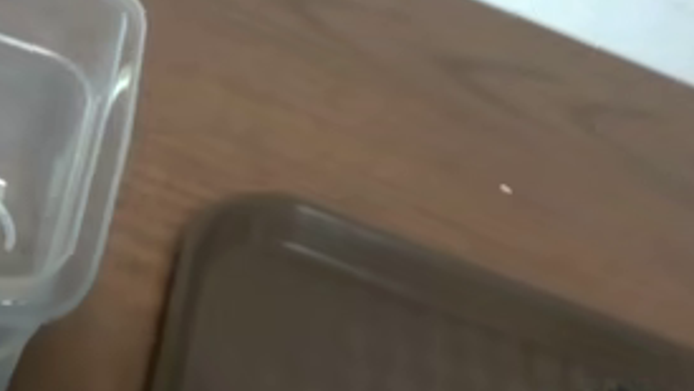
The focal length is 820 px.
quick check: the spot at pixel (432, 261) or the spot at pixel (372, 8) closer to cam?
spot at pixel (432, 261)
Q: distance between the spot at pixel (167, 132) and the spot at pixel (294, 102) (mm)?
82
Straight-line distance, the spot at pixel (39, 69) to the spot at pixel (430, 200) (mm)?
218
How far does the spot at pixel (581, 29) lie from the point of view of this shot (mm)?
637
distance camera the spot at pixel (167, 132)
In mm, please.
366
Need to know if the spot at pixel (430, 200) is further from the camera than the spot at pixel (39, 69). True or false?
True
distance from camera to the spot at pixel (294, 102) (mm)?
426
